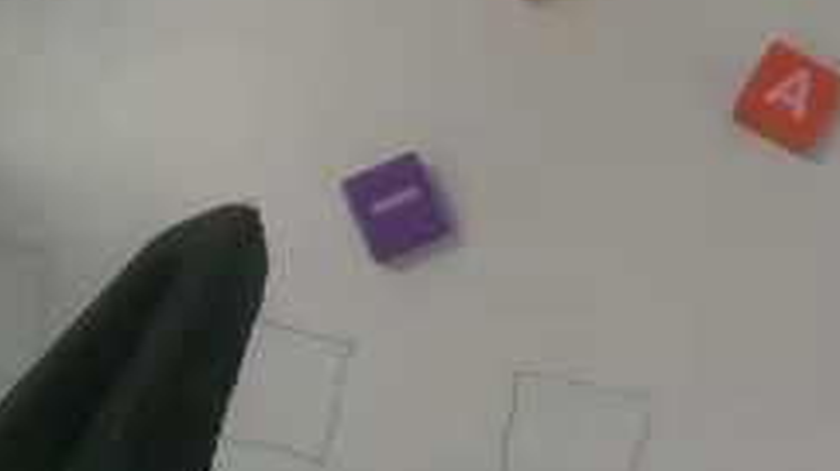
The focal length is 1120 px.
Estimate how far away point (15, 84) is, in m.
0.426
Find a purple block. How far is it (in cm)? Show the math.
Pixel: (394, 197)
Edges: (380, 165), (413, 248)
Size in the image = sqrt((413 - 380)^2 + (248 - 165)^2) = 89 px
True size ≈ 3.2 cm
Distance from the camera = focal length * true size / size in the image = 1120 * 3.2 / 89 = 40.3 cm
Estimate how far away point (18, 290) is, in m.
0.409
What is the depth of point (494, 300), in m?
0.406
